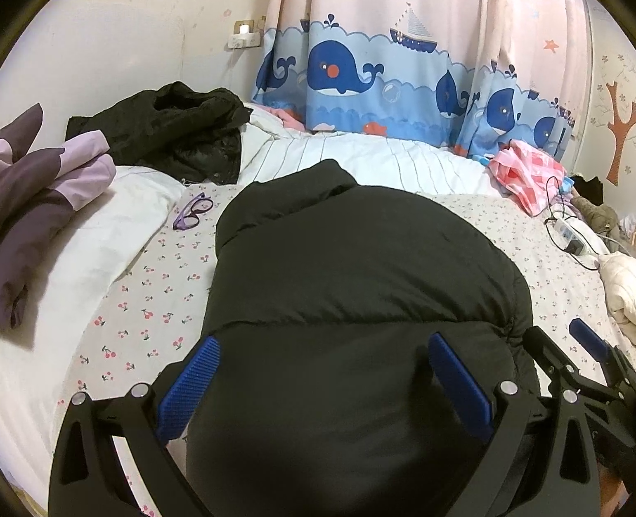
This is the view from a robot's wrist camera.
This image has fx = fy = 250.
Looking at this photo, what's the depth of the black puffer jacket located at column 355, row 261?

Close to 15.5 centimetres.

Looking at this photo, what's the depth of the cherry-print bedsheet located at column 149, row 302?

Close to 28.2 centimetres.

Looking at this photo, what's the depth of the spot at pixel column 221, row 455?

Close to 7.8 centimetres.

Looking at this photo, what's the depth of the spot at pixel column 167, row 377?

Close to 7.5 centimetres.

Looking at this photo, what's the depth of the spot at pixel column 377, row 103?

Close to 84.6 centimetres.

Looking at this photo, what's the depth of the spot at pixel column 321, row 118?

Close to 87.1 centimetres.

